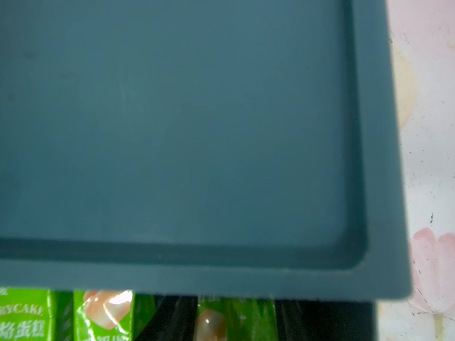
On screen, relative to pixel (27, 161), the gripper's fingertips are lower.
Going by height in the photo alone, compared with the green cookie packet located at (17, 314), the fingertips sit higher.
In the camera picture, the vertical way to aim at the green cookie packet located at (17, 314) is down.
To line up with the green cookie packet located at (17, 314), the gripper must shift left.
